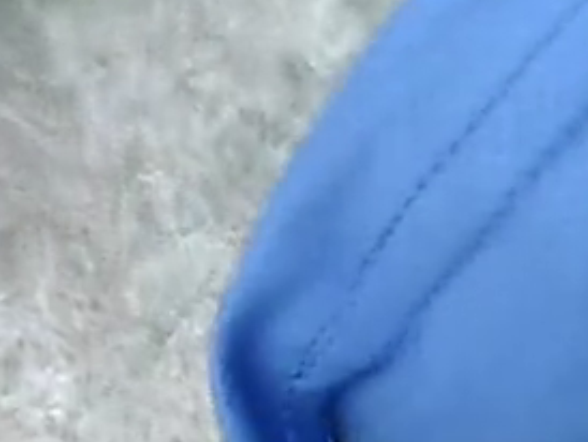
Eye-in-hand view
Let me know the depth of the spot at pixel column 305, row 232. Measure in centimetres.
11.3 cm, roughly.
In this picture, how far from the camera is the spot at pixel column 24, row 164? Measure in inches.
The camera is 5.0 in from the spot at pixel column 24, row 164.
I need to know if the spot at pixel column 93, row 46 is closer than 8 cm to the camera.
no
